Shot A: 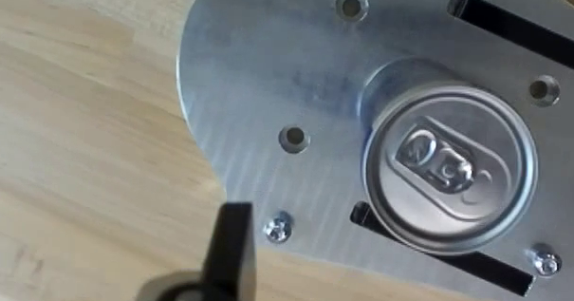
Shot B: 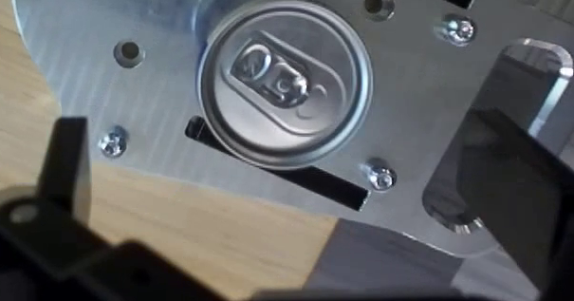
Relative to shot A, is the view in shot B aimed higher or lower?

lower

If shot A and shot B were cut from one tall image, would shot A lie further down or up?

up

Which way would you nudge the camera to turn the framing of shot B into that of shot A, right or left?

left

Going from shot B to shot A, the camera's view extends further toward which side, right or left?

left

